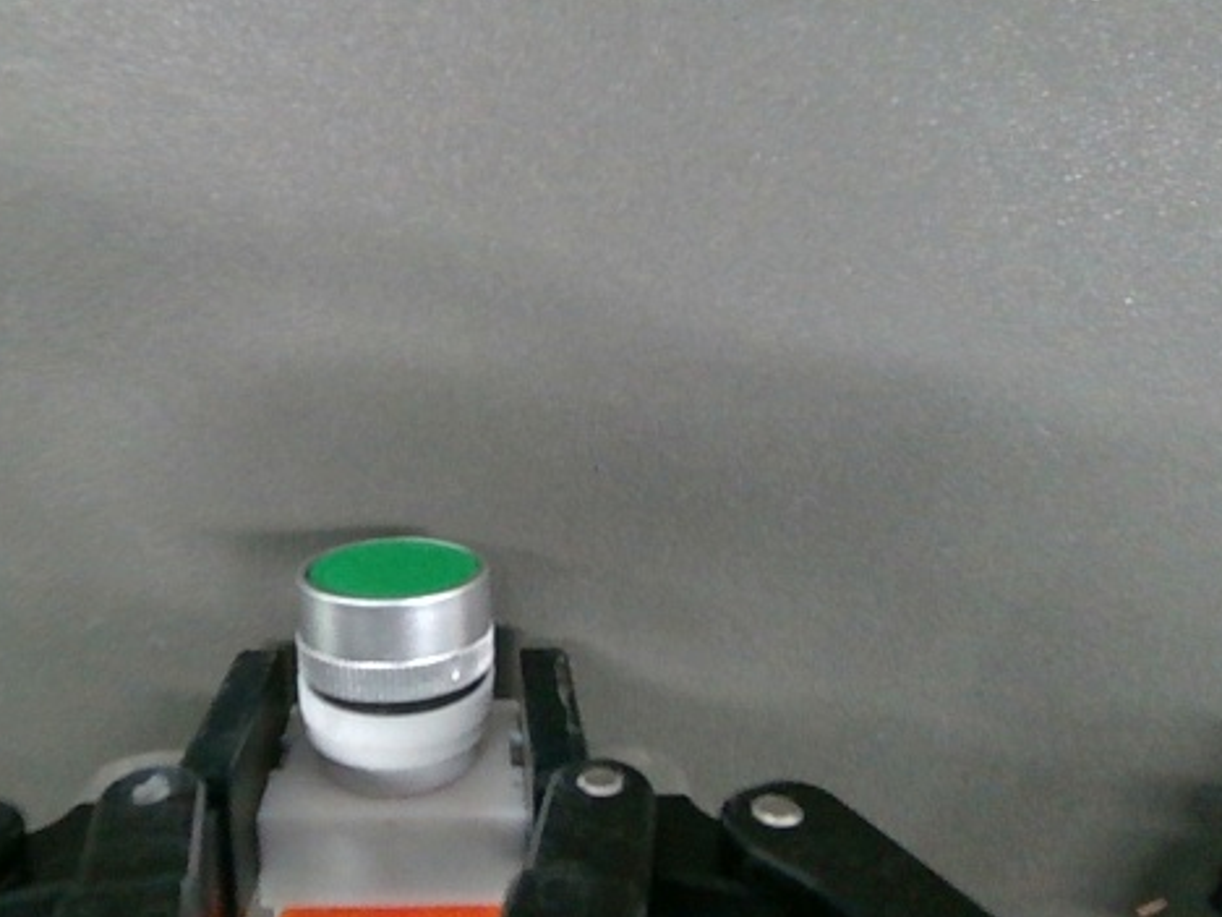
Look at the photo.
The camera sees the green-tipped grey button near 398,620 at a depth of 134 mm.
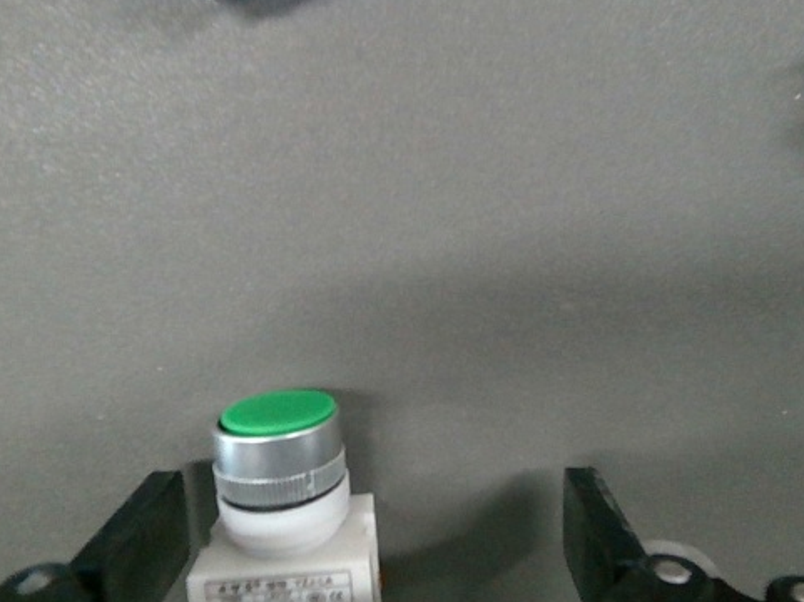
The camera sees the green-tipped grey button near 281,454 at a depth of 132 mm.
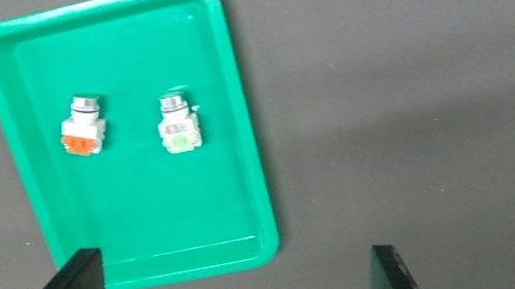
The camera sees the green tray near 171,217 at a depth of 547 mm.
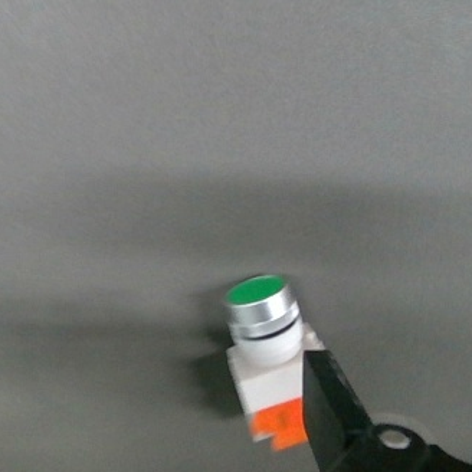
The camera sees the pale grey green-tipped button near 259,302 at a depth of 218 mm.
